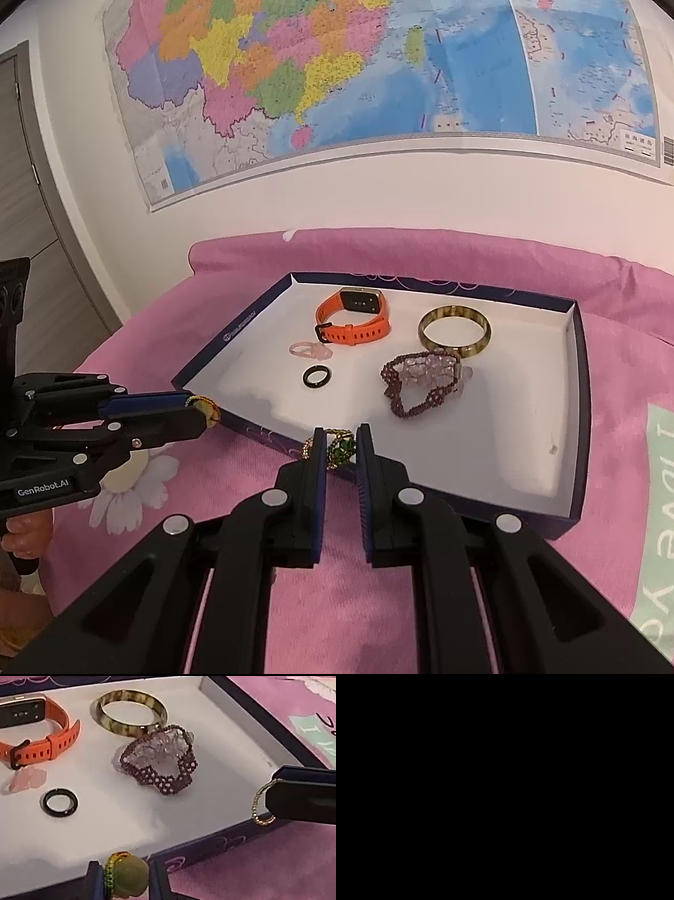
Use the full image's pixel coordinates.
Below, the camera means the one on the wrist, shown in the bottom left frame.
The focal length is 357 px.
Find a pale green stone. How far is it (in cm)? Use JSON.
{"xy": [127, 877], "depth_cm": 12.7}
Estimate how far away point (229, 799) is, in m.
0.254
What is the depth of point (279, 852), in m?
0.223
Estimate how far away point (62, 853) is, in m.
0.200
